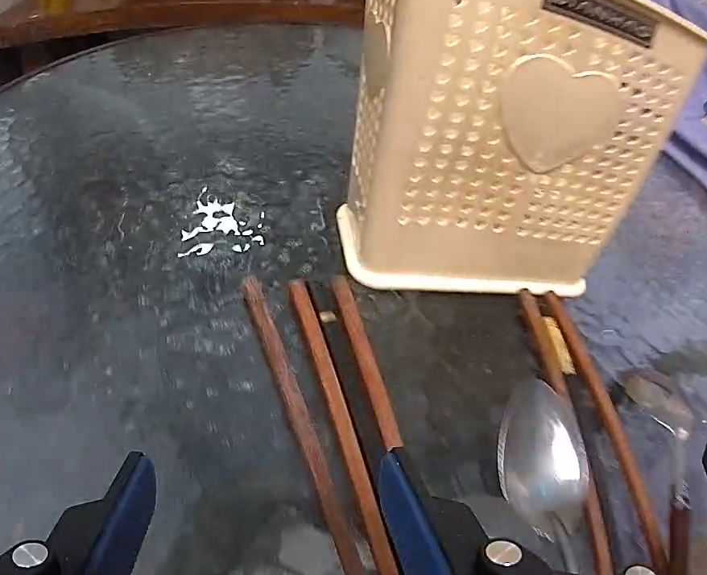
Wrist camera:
farther item, the spot at pixel (570, 274) vs the spot at pixel (642, 177) - the spot at pixel (570, 274)
deeper object, the spot at pixel (250, 553) vs the spot at pixel (634, 530) - the spot at pixel (634, 530)
greater camera distance (the spot at pixel (498, 415), the spot at pixel (368, 497)) - the spot at pixel (498, 415)
the spot at pixel (309, 103) distance from the spot at pixel (570, 274) - 9.3 inches
the spot at pixel (309, 103) depth value - 14.5 inches
Euclidean the spot at pixel (250, 553)–the spot at pixel (498, 415) - 4.3 inches
